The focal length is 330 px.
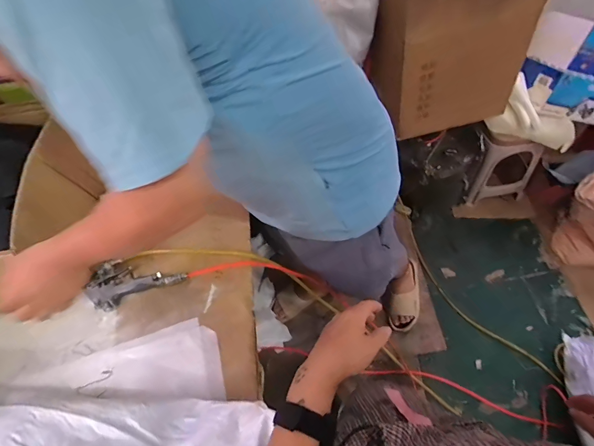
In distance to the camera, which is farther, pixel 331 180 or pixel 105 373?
pixel 105 373

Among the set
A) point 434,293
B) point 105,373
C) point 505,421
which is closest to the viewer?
point 105,373

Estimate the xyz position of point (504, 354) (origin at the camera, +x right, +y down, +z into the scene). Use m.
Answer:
(0.875, 0.554, 1.341)

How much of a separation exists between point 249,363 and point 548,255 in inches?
63.15

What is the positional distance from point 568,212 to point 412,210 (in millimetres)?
783

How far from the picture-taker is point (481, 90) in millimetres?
1253

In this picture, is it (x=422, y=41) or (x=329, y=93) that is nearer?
(x=329, y=93)

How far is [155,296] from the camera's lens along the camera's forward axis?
0.743 m

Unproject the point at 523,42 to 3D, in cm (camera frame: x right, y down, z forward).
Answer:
(78.7, -62.6, 109.8)

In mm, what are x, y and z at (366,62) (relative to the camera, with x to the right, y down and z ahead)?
(267, -608, 1250)

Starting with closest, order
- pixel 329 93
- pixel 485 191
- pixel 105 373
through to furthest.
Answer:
pixel 329 93, pixel 105 373, pixel 485 191

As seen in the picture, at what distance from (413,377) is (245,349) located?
869 millimetres

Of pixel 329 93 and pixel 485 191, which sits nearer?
pixel 329 93

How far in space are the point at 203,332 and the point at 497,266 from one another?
56.17 inches

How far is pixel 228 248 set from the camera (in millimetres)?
809

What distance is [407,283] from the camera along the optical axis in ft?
4.406

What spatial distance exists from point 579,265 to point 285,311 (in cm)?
146.1

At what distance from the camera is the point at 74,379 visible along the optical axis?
0.695 metres

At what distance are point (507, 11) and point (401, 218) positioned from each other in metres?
0.925

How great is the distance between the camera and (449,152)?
1.436 meters

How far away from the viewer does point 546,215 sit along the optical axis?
5.506 ft

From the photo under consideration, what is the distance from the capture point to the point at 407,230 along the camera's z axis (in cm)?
162.4

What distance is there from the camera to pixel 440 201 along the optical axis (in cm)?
170.3
